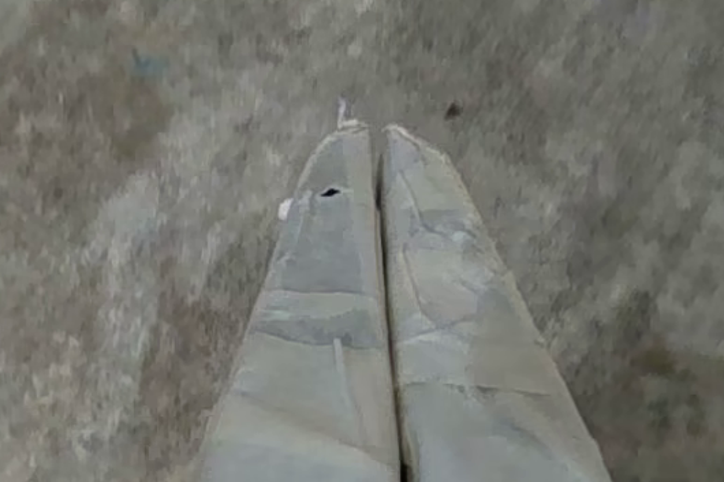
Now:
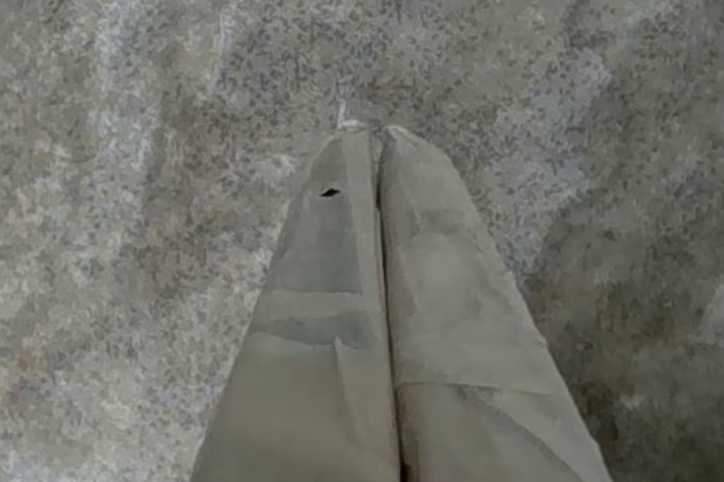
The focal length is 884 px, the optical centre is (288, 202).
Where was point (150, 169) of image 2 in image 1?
[147, 357]
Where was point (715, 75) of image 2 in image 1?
[591, 278]
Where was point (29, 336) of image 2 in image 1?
out of view
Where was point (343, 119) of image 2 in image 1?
hidden
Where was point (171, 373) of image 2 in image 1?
out of view
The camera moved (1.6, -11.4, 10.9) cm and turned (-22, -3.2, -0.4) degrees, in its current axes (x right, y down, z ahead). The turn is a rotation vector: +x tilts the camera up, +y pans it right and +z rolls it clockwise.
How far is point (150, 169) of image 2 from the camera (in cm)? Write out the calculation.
Same point in image 1: (147, 357)
Lens distortion: small
Without the rotation = (147, 357) rotated by (22, 3.2, 0.4) degrees = (197, 12)
Disparity in y = 12 - 169 = -157 px
Pixels from centre = 12 - 202 = -190 px
Depth = (focal length · move down - pixels from centre · move ahead) / disparity = (884 · (-11.4) - (-190) · 10.9) / (-157) = (-10077.6 - (-2071)) / (-157) = -8006.6 / (-157) = 51.0 cm
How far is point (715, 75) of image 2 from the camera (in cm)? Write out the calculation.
Same point in image 1: (591, 278)
Lens distortion: small
Without the rotation = (591, 278) rotated by (22, 3.2, 0.4) degrees = (663, -69)
Disparity in y = -69 - 75 = -144 px
Pixels from centre = -69 - 202 = -271 px
Depth = (focal length · move down - pixels from centre · move ahead) / disparity = (884 · (-11.4) - (-271) · 10.9) / (-144) = (-10077.6 - (-2953.9)) / (-144) = -7123.7 / (-144) = 49.5 cm
